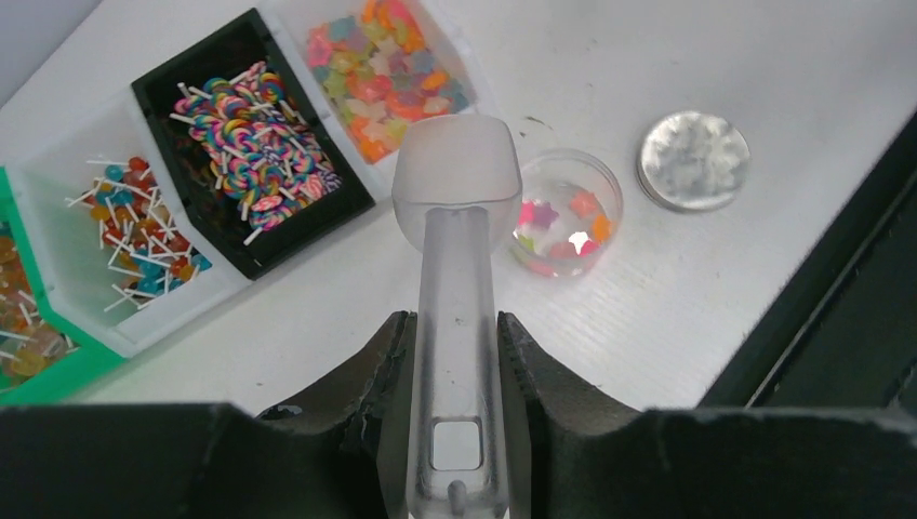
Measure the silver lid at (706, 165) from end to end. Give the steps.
Physical span ≈ 8.1 cm
Edge pixels: (641, 151), (747, 174)
Span in pixels = sqrt((747 - 641)^2 + (174 - 151)^2) = 108 px
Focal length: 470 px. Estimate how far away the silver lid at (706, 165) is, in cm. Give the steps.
Distance = focal length * physical span / span in pixels = 470 * 8.1 / 108 = 35.2 cm
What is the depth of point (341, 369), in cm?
9.6
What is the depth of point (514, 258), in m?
0.382
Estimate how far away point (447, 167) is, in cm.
17.5
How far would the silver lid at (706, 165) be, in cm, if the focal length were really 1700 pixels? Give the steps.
Distance = focal length * physical span / span in pixels = 1700 * 8.1 / 108 = 127.5 cm
